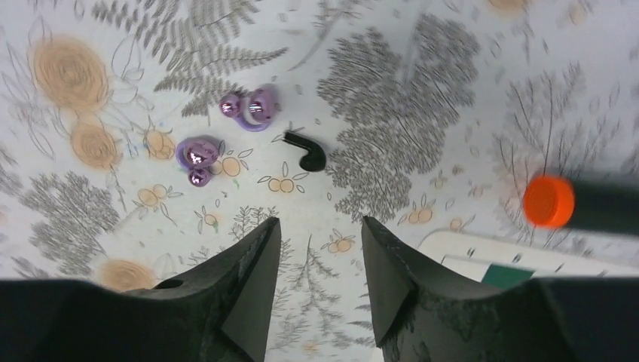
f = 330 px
Depth to pixel [616, 170], please. Answer: 8.4 inches
What's the z-distance of pixel [157, 277] from the camera? Answer: 9.5 inches
I'm trying to figure out if pixel [327, 280] or pixel [96, 169] is closer to the camera. Which? Answer: pixel [96, 169]
Q: distance between pixel [401, 146] and pixel [157, 277]? Answer: 7.8 inches
